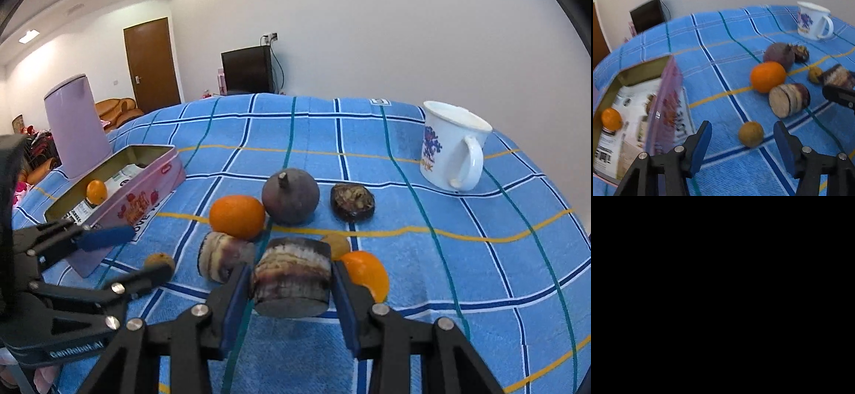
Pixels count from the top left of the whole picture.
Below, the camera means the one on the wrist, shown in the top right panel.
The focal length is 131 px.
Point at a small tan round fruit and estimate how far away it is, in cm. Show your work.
Position in the image: (751, 134)
Opposite edges: (739, 128), (763, 140)
Span in the image = sqrt((763 - 739)^2 + (140 - 128)^2) = 27 px
Actual span ≈ 2.6 cm
Depth = focal length * actual span / span in the image = 131 * 2.6 / 27 = 12.6 cm
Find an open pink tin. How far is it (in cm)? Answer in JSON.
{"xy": [668, 96], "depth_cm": 14.4}
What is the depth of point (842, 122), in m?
0.132
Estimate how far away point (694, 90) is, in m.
0.188
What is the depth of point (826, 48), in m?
0.266
